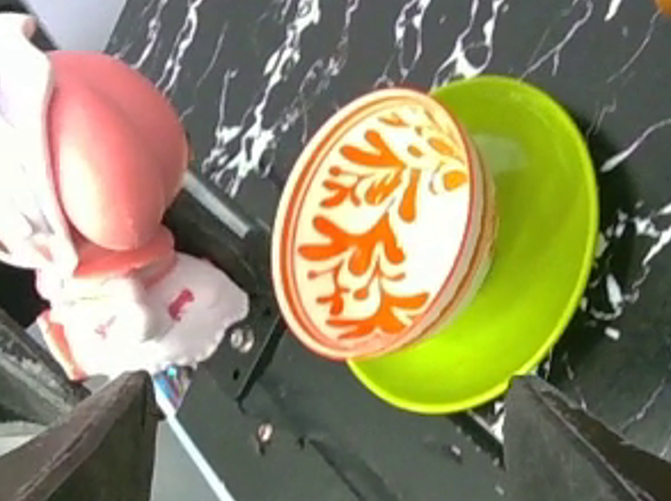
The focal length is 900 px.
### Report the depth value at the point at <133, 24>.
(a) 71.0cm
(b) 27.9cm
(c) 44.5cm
a

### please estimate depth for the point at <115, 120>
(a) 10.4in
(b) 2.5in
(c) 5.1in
c

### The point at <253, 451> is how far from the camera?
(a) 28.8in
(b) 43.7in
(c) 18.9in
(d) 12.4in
c

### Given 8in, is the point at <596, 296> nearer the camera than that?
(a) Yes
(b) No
b

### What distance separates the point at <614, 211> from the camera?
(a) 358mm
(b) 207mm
a

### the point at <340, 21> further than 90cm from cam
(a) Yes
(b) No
b

